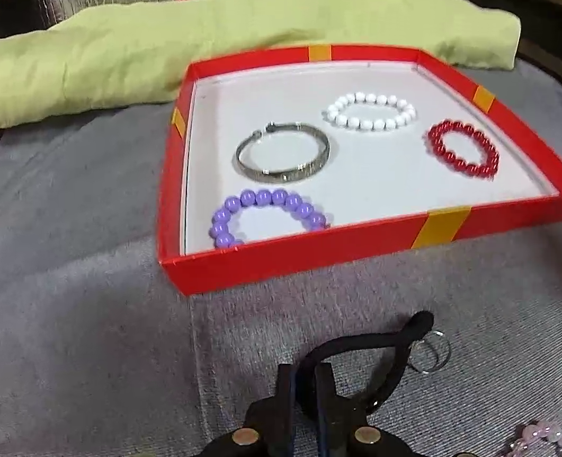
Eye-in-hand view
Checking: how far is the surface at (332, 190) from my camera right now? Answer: 19.1 cm
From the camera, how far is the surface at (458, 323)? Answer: 13.0 cm
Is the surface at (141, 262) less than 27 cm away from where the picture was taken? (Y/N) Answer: Y
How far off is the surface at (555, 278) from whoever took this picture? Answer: 13.9 cm
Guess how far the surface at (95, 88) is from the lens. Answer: 28.0 cm
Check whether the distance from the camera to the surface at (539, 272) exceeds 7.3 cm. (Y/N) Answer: Y
